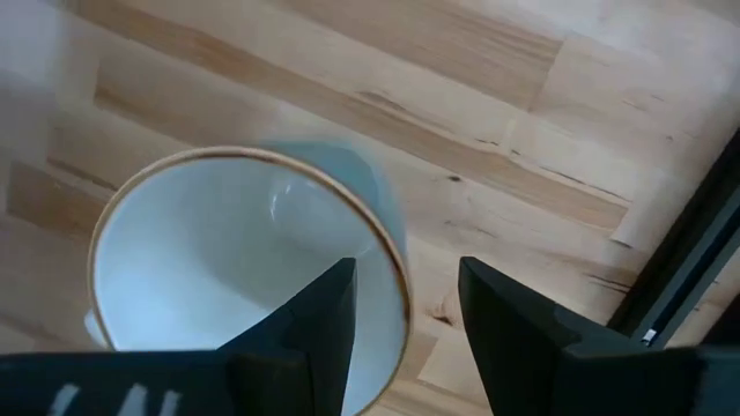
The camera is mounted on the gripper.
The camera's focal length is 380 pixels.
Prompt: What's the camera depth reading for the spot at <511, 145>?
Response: about 204mm

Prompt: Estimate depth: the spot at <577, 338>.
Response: about 61mm

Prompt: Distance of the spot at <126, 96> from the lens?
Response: about 214mm

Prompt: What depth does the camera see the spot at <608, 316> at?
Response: about 225mm

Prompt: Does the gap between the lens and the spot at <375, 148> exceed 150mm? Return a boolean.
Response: true

